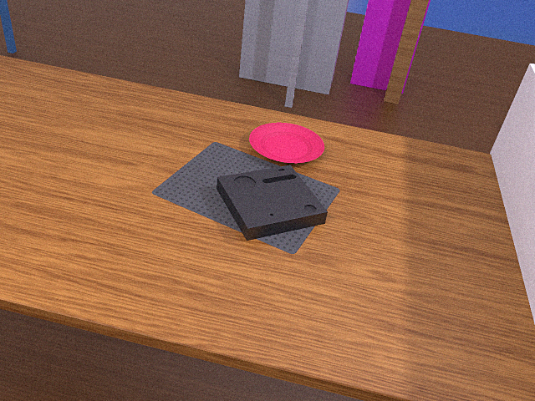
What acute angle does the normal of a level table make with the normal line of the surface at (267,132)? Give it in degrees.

21

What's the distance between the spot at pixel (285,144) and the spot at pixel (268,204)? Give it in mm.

292

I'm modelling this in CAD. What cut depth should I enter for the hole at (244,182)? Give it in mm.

4

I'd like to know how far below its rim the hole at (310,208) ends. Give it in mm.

4

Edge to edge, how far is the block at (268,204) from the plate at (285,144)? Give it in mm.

29

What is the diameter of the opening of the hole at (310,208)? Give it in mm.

26

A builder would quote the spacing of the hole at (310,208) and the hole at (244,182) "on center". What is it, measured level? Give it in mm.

156

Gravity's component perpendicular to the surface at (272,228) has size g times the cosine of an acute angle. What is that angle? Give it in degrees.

90

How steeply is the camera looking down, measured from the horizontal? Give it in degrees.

38

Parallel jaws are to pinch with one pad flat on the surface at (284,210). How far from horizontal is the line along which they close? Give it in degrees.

90

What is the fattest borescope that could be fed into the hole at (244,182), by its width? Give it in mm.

48

